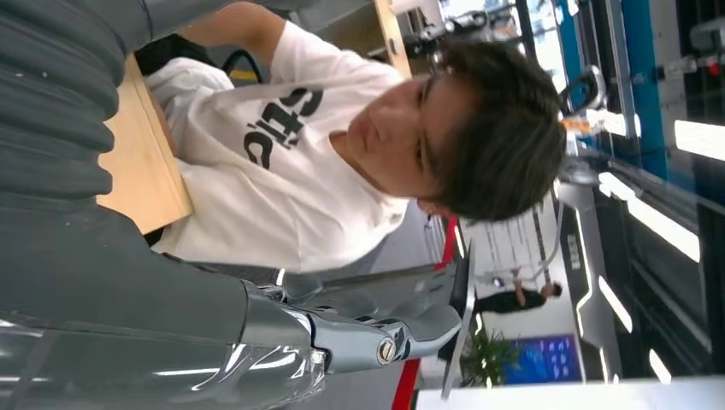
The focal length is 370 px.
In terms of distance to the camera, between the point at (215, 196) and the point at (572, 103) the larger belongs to the point at (572, 103).
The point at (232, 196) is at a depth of 51 cm.
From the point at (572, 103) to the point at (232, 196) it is 180 cm.
